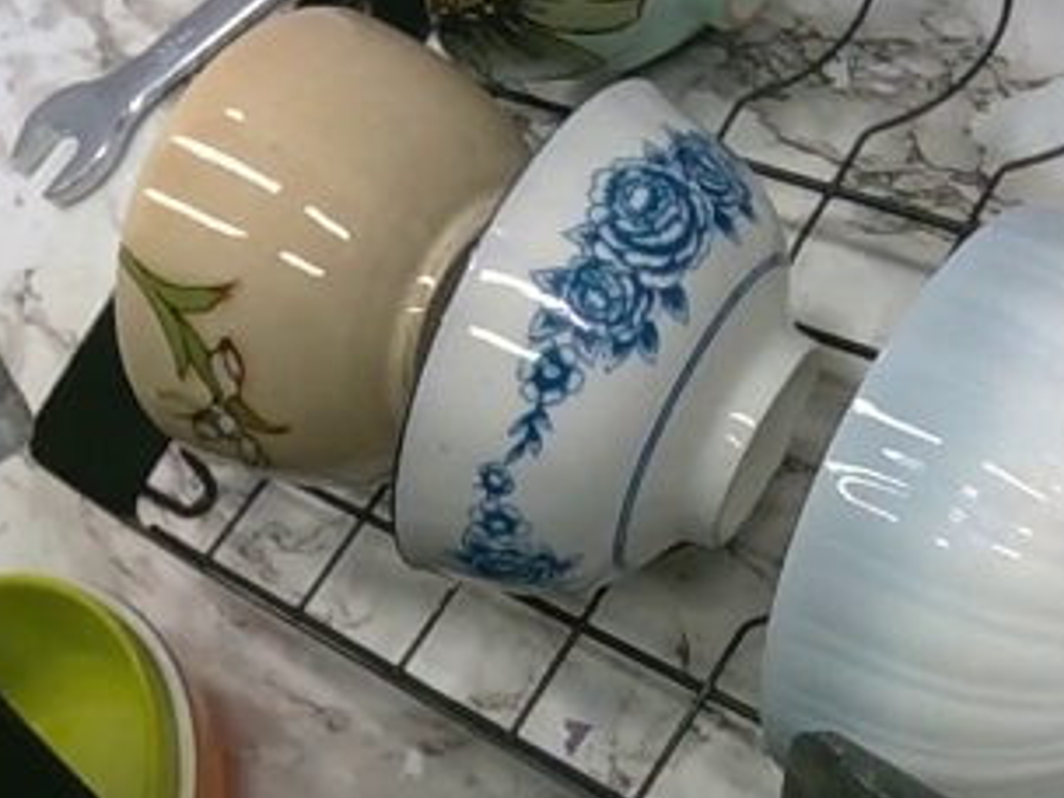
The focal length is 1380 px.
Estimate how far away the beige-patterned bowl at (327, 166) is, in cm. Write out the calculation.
Actual size ≈ 10.5 cm
Edges: (207, 453), (391, 33)
Size in pixels = sqrt((391 - 207)^2 + (453 - 33)^2) = 459 px
Depth = focal length * actual size / size in pixels = 1380 * 10.5 / 459 = 31.6 cm
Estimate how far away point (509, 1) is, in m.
0.33
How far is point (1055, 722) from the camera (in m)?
0.22
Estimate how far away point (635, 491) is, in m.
0.27
